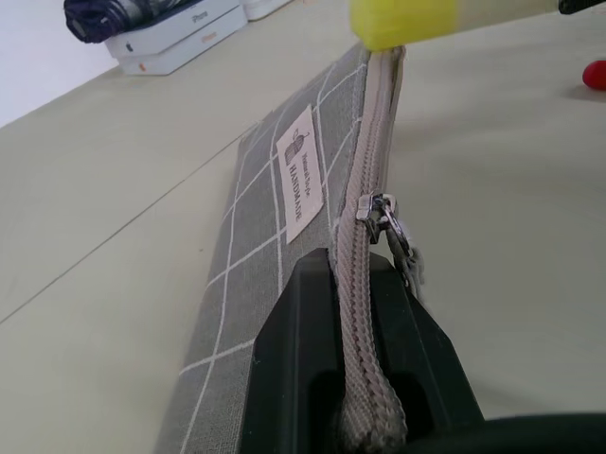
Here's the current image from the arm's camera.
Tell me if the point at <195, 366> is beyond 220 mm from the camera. No
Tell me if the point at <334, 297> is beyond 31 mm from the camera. Yes
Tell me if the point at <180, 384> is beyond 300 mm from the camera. No
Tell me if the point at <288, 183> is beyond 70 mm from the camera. Yes
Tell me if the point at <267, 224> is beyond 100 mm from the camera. Yes
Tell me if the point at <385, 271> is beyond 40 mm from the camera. Yes
